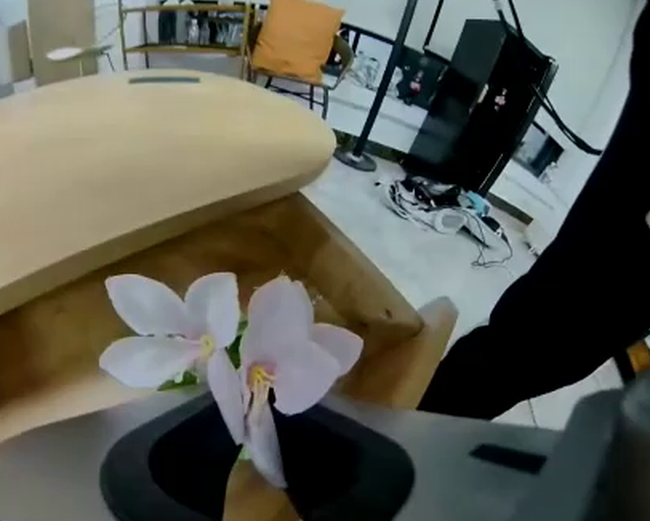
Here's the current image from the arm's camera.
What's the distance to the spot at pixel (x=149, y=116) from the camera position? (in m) Depth: 0.17 m.
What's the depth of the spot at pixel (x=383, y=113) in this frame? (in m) The depth is 1.50 m.
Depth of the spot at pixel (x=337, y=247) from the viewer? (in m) Approximately 0.22 m.
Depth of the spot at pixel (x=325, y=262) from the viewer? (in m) 0.24 m or so.
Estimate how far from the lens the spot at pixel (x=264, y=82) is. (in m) 1.24 m, roughly.
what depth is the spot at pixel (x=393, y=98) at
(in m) Looks like 1.48 m.
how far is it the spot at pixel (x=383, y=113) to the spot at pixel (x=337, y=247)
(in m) It's about 1.64 m.
